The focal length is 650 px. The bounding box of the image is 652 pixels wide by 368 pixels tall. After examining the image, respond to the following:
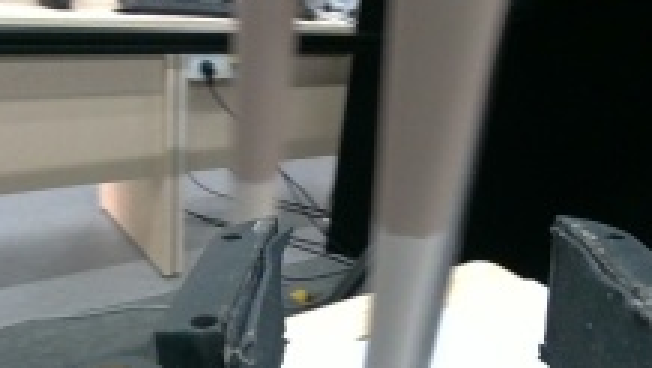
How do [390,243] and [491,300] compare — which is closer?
[390,243]

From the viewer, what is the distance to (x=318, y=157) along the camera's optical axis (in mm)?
2057

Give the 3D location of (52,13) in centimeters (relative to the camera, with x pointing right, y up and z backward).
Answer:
(-62.2, 38.7, -154.4)

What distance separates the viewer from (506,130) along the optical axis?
5.043ft

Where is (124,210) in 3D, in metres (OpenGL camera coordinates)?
(-0.655, -0.091, -2.162)

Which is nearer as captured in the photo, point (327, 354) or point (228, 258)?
point (228, 258)

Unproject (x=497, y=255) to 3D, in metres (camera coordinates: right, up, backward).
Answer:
(0.436, -0.182, -1.614)

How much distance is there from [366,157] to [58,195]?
130.2 centimetres

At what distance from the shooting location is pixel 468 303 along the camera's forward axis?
66.7cm

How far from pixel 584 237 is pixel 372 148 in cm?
158.5

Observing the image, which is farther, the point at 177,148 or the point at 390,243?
the point at 177,148

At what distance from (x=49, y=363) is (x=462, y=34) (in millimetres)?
1619

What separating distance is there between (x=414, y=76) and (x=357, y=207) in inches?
64.53

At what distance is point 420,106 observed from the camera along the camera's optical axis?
132 mm

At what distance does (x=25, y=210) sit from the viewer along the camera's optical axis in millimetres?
2288

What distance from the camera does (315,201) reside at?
2091mm

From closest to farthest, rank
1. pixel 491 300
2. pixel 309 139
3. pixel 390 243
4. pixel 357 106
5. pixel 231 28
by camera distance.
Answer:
pixel 390 243
pixel 491 300
pixel 231 28
pixel 357 106
pixel 309 139

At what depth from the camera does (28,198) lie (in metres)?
2.37

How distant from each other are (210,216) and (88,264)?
1.518 ft

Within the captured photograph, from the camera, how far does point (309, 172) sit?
208.2cm

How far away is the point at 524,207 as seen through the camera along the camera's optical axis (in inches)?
60.09

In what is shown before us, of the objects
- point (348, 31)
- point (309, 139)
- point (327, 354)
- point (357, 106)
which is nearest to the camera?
point (327, 354)

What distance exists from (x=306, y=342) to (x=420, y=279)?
18.71 inches
